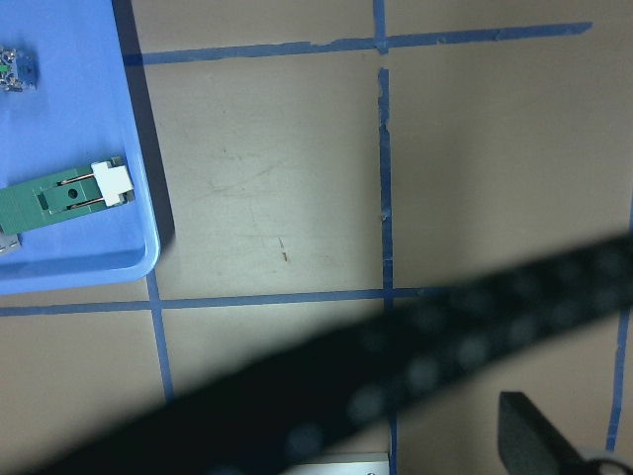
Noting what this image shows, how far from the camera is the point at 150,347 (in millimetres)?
488

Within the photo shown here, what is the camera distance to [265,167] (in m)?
0.438

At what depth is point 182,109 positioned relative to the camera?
42.6cm

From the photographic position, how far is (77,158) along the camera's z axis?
43.7 centimetres

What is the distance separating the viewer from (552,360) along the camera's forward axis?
483 mm

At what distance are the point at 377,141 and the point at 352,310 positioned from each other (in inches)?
6.77

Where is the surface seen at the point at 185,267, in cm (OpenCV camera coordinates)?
(-13.5, 2.9, 46.4)

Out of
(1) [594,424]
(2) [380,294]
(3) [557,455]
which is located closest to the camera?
(3) [557,455]

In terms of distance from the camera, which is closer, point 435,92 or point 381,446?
point 435,92

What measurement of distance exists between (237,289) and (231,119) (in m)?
0.168

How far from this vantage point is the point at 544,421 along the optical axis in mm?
116

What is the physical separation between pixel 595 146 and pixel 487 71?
0.414ft

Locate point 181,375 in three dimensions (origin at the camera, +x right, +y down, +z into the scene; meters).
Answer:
(-0.149, 0.147, 0.496)

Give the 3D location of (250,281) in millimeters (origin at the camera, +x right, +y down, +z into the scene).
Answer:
(-70, 43, 467)

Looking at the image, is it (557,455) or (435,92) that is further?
(435,92)

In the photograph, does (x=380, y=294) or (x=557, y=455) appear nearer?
(x=557, y=455)

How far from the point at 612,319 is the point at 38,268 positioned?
583 millimetres

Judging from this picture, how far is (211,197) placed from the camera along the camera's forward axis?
0.446 m

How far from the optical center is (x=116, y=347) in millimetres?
488

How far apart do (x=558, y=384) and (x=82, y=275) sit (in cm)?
50.0

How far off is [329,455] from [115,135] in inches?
15.99

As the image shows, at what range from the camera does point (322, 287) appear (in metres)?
0.468

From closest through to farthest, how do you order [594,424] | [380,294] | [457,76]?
[457,76]
[380,294]
[594,424]
